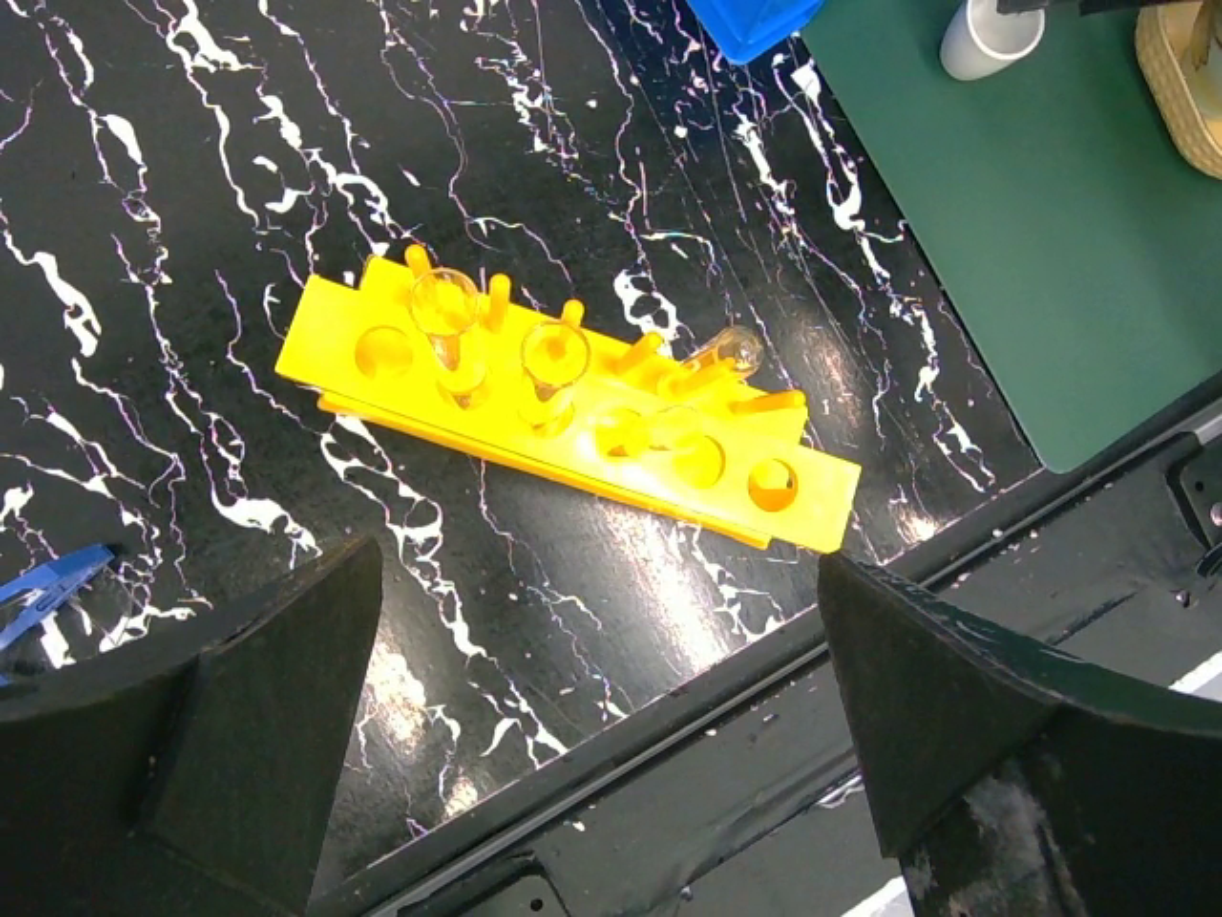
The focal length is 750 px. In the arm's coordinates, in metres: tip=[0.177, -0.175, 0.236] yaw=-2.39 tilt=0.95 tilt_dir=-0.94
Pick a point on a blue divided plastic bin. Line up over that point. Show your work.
Blue divided plastic bin: pixel (739, 33)
Spot straight below the gripper: (531, 535)
Error right in the image ≈ 0.099 m
Error up in the image ≈ 0.259 m
Image right, in the arm's axes = (cos(yaw), sin(yaw)) = (cos(-2.39), sin(-2.39)) = (-0.731, -0.683)
Image up, in the arm's axes = (-sin(yaw), cos(yaw)) = (0.683, -0.731)
Move = error right · image right + error up · image up = 0.099 · (-0.731, -0.683) + 0.259 · (0.683, -0.731) = (0.105, -0.257) m
Goal = tip + move = (0.177, -0.175) + (0.105, -0.257) = (0.282, -0.432) m
Length of the move = √(0.105² + (-0.257)²) = 0.278 m
Lined up before moving (within 0.02 m)? 0.278 ≥ 0.02, so no
